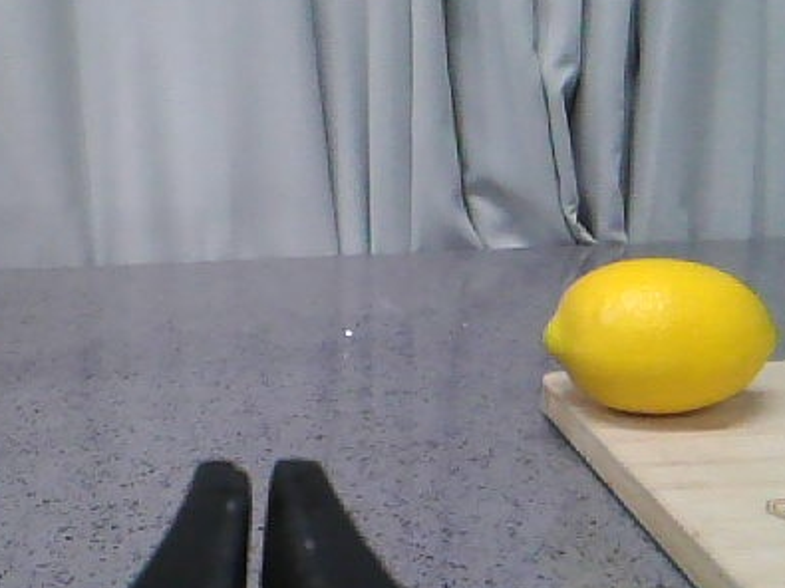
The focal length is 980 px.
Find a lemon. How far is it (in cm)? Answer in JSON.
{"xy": [658, 336], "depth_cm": 37.8}
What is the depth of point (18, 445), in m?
0.442
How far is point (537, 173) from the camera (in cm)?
76.8
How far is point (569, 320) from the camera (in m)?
0.401
